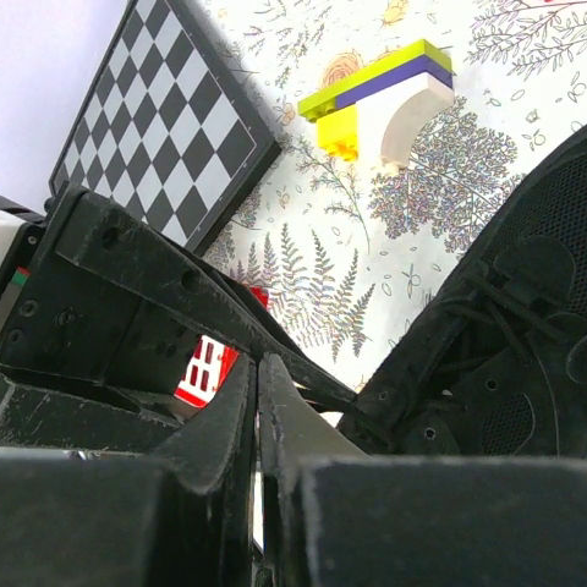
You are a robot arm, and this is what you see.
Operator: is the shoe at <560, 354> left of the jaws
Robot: Nope.
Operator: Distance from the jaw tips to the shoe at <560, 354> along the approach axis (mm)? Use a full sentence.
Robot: In the pointing direction, the distance still to close between the jaws and the shoe at <560, 354> is 29mm.
